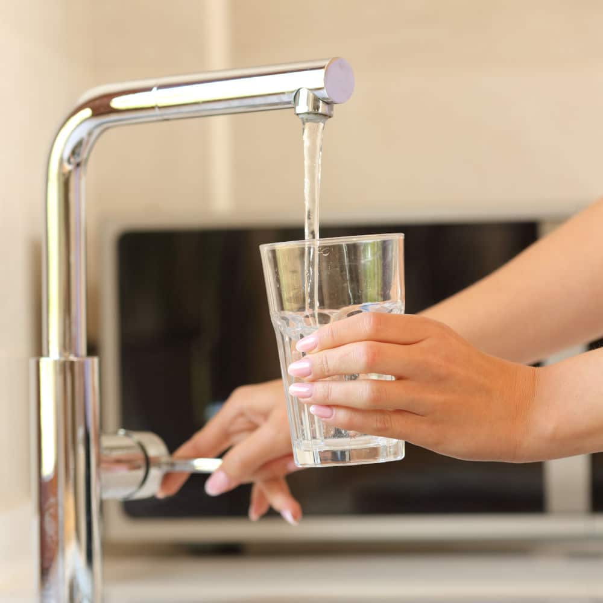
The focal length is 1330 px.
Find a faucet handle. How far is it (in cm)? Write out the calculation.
Position in the image: (142, 464)
Opposite edges: (101, 467), (220, 462)
Span in pixels = √((220 - 101)² + (467 - 462)²) = 119 px
Physical span ≈ 8.9 cm
Depth = focal length · physical span / span in pixels = 1330 · 8.9 / 119 = 99.5 cm
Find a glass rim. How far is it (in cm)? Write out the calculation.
Position in the image: (333, 240)
Opposite edges: (259, 246), (403, 234)
Span in pixels = √((403 - 259)² + (246 - 234)²) = 144 px
Physical span ≈ 8.4 cm
Depth = focal length · physical span / span in pixels = 1330 · 8.4 / 144 = 77.6 cm
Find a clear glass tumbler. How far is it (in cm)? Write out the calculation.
Position in the image: (327, 304)
Opposite edges: (330, 464), (332, 239)
Span in pixels = √((332 - 330)² + (464 - 239)²) = 225 px
Physical span ≈ 13.4 cm
Depth = focal length · physical span / span in pixels = 1330 · 13.4 / 225 = 79.2 cm
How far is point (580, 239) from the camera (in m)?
1.02
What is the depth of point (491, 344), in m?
1.02
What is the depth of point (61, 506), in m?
0.92
